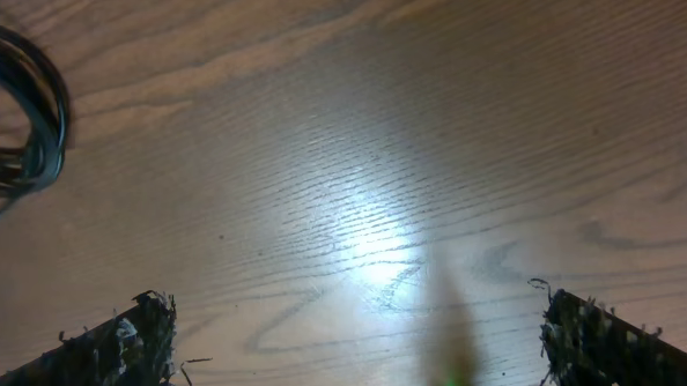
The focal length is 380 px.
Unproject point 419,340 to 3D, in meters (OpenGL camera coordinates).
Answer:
(0.068, -0.133, -0.336)

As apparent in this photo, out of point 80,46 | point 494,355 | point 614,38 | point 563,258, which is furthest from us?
point 494,355

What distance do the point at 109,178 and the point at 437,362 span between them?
32.4 cm

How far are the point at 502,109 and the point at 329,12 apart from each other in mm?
127

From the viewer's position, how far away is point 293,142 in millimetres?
269

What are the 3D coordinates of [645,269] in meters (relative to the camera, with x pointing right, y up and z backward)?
(0.234, -0.060, -0.283)

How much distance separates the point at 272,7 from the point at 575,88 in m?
0.20

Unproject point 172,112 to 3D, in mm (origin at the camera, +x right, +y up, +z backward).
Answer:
(-122, 57, -269)

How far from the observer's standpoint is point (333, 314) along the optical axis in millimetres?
333

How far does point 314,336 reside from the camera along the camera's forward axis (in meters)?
0.35

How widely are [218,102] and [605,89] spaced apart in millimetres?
255

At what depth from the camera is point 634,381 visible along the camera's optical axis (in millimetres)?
65

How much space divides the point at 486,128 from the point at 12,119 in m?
0.35

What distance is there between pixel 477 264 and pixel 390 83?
0.516 feet

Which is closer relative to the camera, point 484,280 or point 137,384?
point 137,384

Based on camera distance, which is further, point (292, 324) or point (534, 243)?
point (292, 324)

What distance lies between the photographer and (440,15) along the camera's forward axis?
0.740 feet

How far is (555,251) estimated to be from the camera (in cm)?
28.5

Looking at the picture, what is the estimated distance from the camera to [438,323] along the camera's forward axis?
1.067 ft

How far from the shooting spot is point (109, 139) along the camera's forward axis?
283 mm

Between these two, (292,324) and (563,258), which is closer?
(563,258)

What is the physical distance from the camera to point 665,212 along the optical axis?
0.862 ft

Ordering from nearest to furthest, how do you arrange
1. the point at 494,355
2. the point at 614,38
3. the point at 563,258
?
the point at 614,38 < the point at 563,258 < the point at 494,355
